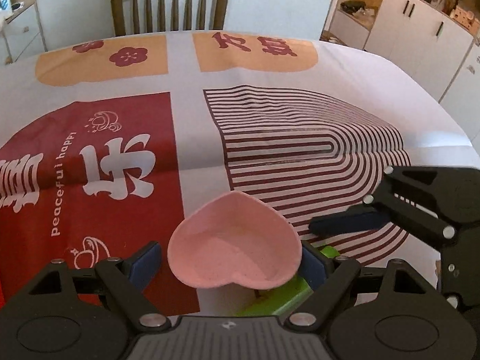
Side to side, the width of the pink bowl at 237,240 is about 2.8 in.
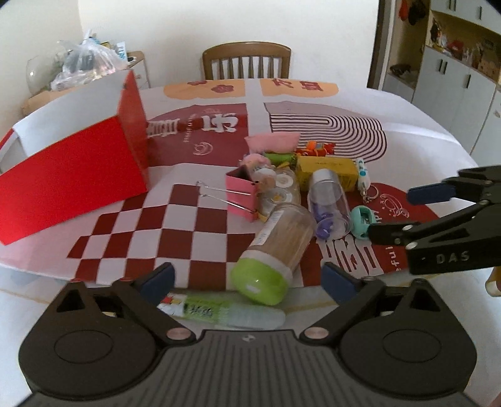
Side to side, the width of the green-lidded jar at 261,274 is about 1.5 in.
